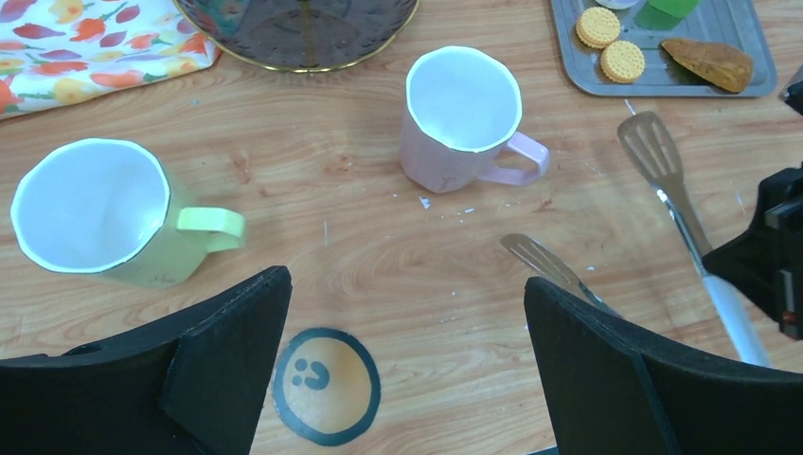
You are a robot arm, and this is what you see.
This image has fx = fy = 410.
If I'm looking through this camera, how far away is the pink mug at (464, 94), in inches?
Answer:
Depth: 13.0 in.
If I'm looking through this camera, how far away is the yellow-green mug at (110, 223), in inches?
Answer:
Depth: 11.8 in.
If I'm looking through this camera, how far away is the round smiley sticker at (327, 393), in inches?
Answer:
Depth: 12.7 in.
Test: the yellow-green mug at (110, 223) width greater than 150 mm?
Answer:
No
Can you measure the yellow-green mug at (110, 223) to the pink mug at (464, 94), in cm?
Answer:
Around 28.8 cm, point to point.
